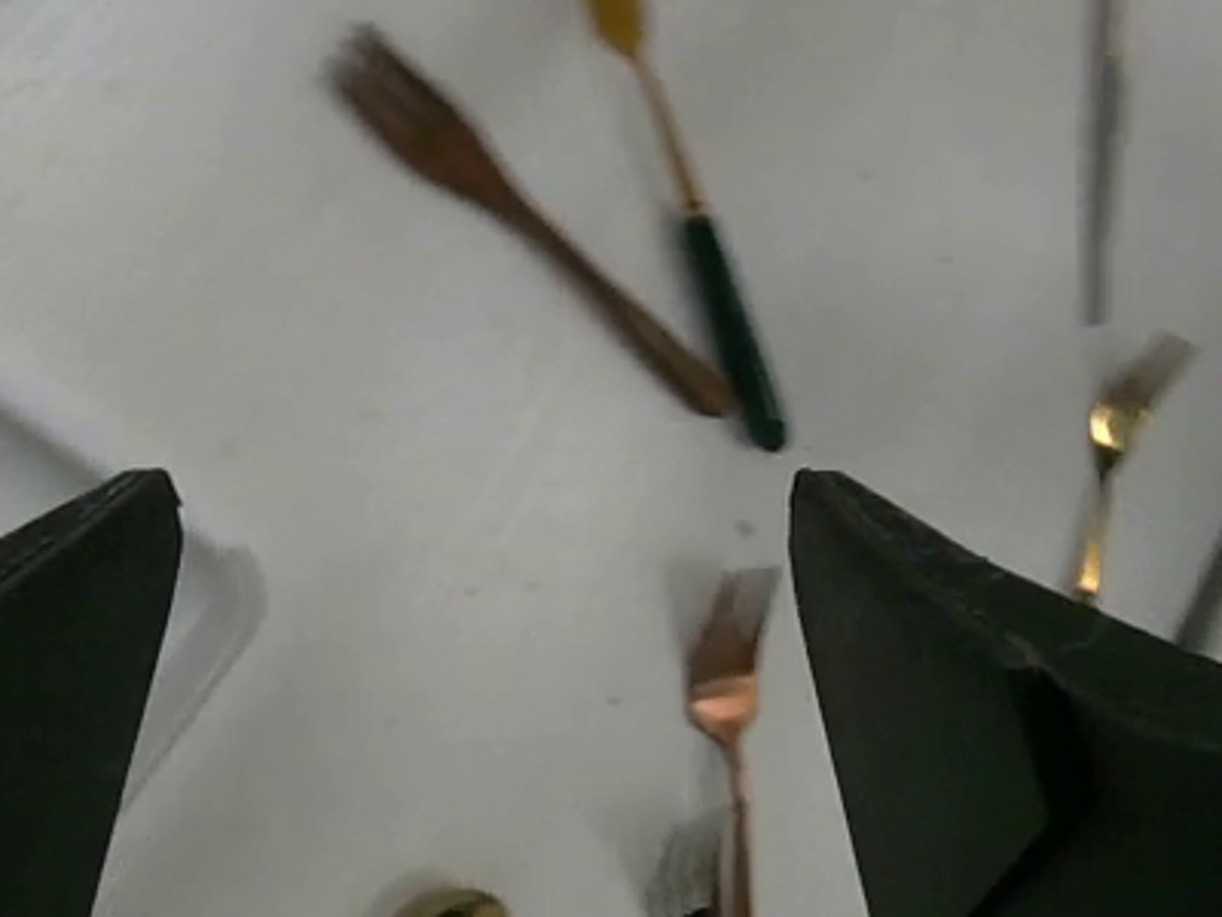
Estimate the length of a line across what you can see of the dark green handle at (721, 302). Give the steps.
Actual size ≈ 8.1 cm
Edges: (690, 214), (774, 450)
Size in pixels = sqrt((774 - 690)^2 + (450 - 214)^2) = 251 px
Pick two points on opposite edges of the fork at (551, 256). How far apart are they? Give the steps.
Actual size ≈ 16.1 cm
Edges: (343, 48), (712, 418)
Size in pixels = sqrt((712 - 343)^2 + (418 - 48)^2) = 523 px
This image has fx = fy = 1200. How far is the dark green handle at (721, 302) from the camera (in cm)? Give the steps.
Distance from the camera = focal length * actual size / size in pixels = 1200 * 8.1 / 251 = 38.7 cm
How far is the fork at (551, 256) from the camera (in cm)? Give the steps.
Distance from the camera = focal length * actual size / size in pixels = 1200 * 16.1 / 523 = 36.9 cm
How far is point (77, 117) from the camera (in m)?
0.30
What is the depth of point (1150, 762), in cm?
6.3
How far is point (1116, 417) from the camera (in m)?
0.47
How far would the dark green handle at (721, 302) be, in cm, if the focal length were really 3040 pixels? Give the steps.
Distance from the camera = focal length * actual size / size in pixels = 3040 * 8.1 / 251 = 98.1 cm
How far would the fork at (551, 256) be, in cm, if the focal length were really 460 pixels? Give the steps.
Distance from the camera = focal length * actual size / size in pixels = 460 * 16.1 / 523 = 14.2 cm
